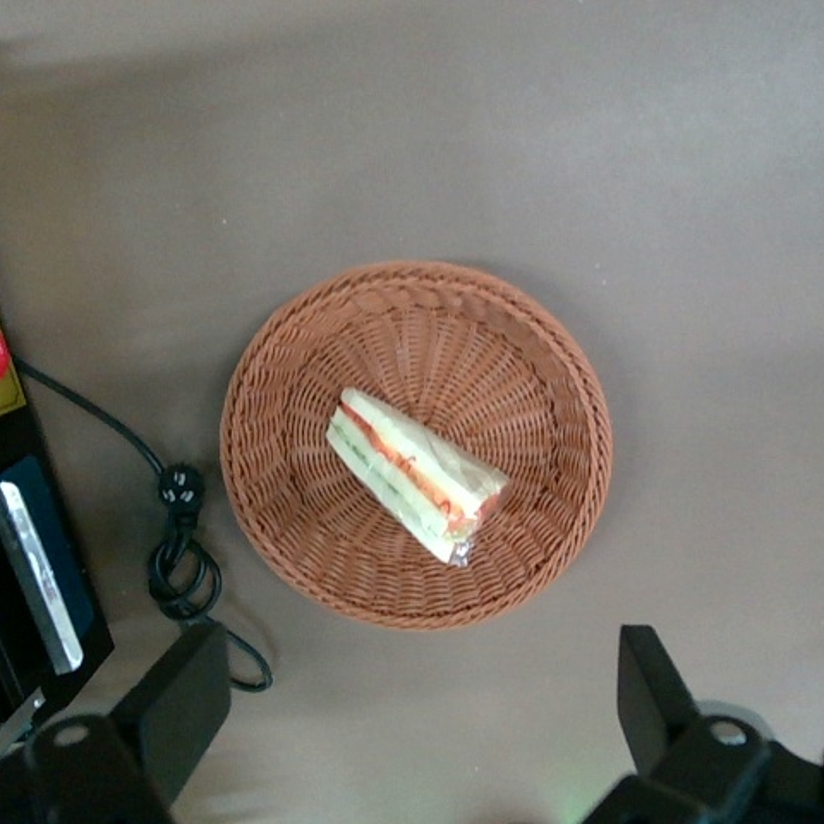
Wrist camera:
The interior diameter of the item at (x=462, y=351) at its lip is 27 cm.
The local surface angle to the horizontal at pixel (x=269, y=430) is 59°.
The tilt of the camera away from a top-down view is 17°.
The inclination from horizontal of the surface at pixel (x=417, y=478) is 42°.
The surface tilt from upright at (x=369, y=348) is 85°.
